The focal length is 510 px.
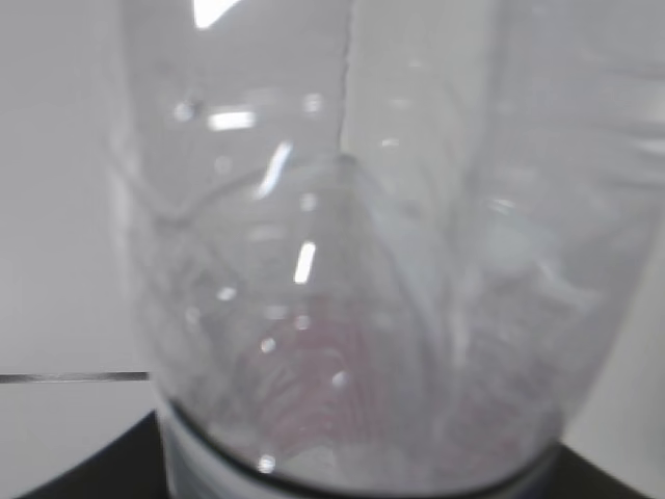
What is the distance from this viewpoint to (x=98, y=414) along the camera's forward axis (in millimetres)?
373

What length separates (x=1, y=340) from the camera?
0.356 metres
